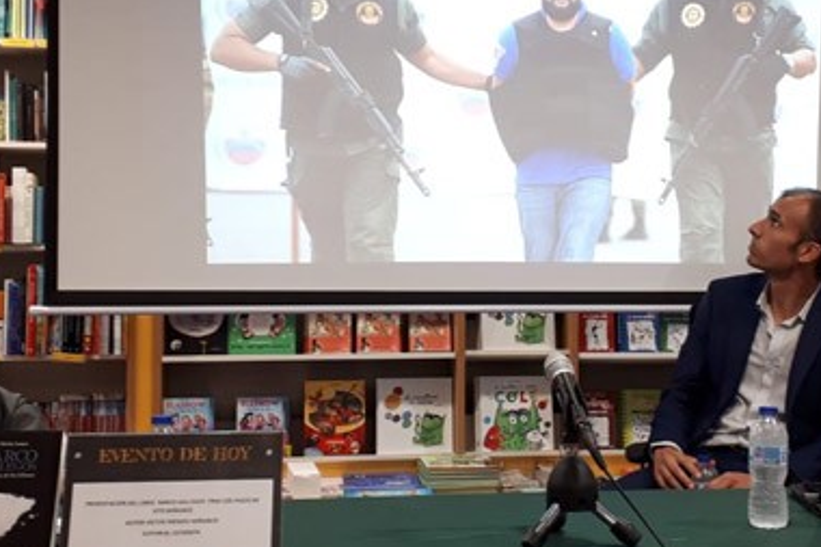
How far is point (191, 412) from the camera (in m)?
4.512
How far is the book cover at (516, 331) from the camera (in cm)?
458.2
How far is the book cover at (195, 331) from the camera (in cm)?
441.0
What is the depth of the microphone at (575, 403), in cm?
185.7
